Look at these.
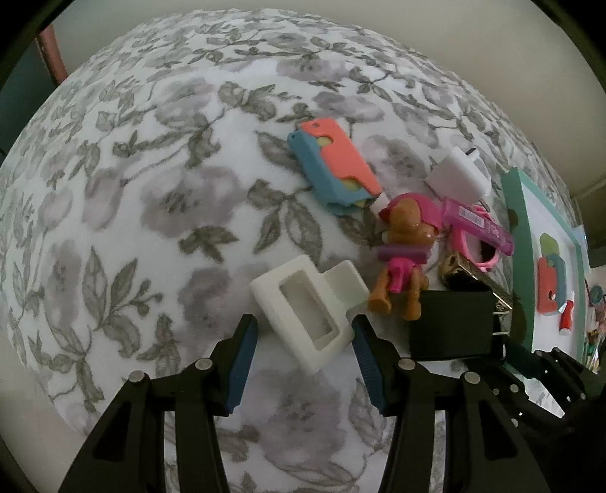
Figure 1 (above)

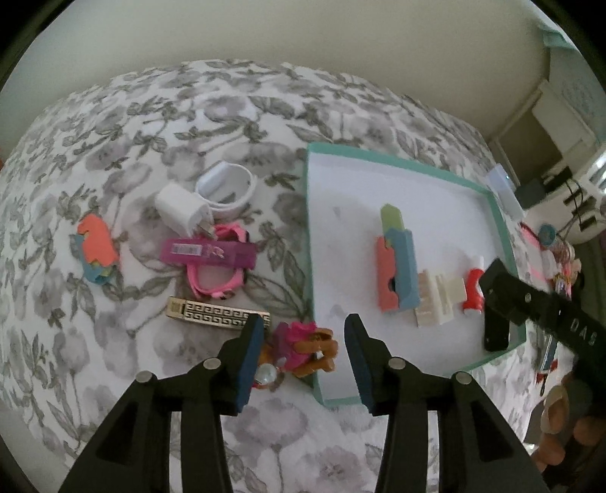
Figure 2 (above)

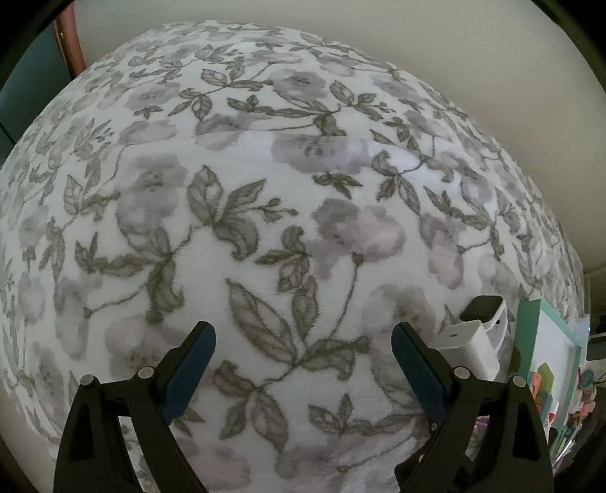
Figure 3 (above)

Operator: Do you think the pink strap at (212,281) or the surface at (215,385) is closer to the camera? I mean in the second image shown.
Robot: the surface at (215,385)
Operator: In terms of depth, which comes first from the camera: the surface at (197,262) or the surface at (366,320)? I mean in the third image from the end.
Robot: the surface at (366,320)
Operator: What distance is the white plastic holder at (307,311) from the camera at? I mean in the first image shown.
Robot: 4.3 in
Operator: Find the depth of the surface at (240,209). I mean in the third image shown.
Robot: 5.8 in
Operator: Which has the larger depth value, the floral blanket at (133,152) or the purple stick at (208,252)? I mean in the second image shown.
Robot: the floral blanket
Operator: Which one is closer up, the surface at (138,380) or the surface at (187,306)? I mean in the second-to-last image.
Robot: the surface at (138,380)
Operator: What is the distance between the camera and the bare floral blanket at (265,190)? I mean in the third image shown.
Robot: 6.1 in
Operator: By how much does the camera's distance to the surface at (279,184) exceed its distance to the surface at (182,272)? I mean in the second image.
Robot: 1.8 in
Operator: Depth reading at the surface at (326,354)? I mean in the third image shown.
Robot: 5.2 in
